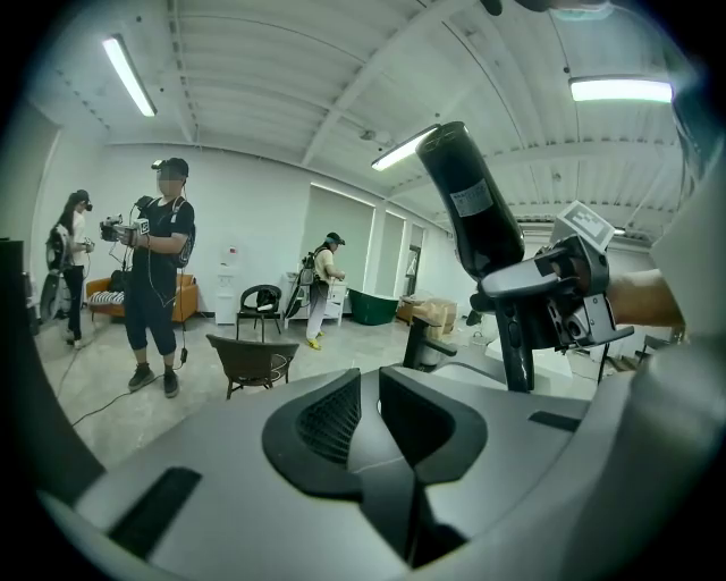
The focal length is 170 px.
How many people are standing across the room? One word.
Three
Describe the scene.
This is a wide fisheye view of a bright white room with strip lights on the ceiling. Black gripper jaws are in the foreground, and a dark cylindrical device with a handle is held up on the right. People wearing caps and backpacks stand further back among chairs, an orange sofa and a green tub.
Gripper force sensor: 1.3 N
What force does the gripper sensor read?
The gripper force sensor reads 1.3 N.
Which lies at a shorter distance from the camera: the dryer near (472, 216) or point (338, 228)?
The dryer near (472, 216) is the nearer one.
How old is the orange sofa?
I can't tell the sofa's age from a photo.
